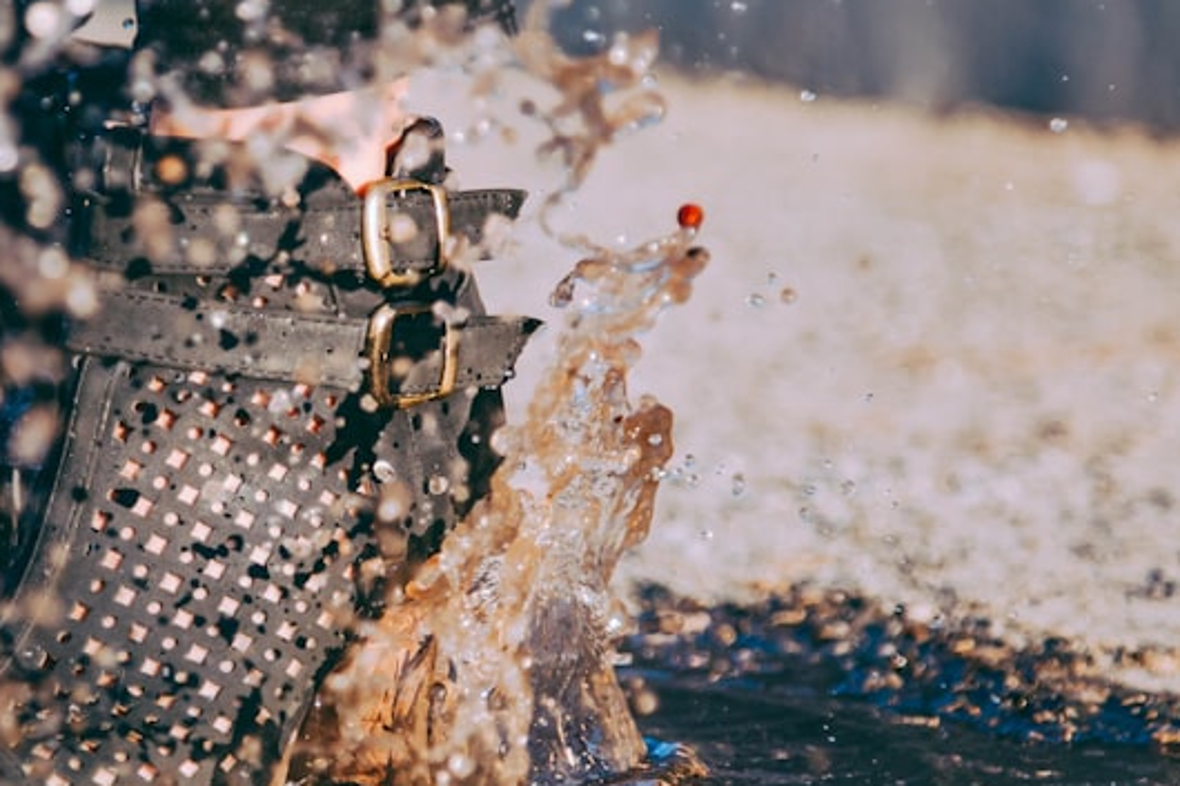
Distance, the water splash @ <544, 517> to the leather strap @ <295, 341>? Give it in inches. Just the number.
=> 3.4
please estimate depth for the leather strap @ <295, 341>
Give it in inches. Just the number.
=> 33.0
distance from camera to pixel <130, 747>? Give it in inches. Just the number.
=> 32.4
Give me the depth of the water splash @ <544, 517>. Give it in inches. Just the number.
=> 34.6
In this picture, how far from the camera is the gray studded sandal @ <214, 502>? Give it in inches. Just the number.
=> 33.2
